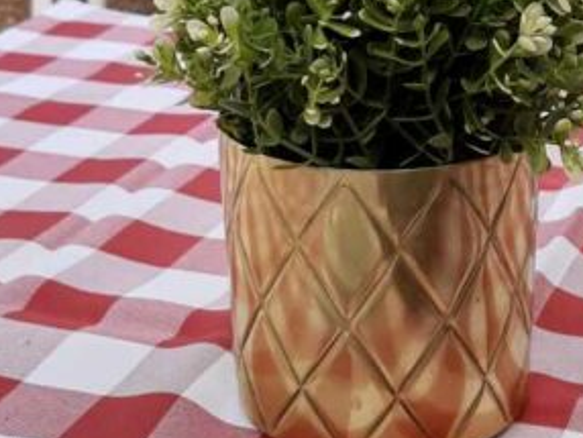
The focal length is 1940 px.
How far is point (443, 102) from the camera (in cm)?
57.3
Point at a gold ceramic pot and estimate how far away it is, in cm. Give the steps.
Pixel: (380, 300)
Edge pixels: (225, 231), (526, 371)
Span in pixels = sqrt((526 - 225)^2 + (371 - 231)^2) = 332 px
Physical span: about 10.5 cm
Depth = focal length * physical span / span in pixels = 1940 * 10.5 / 332 = 61.4 cm
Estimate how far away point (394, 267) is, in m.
0.593
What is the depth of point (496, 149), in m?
0.587
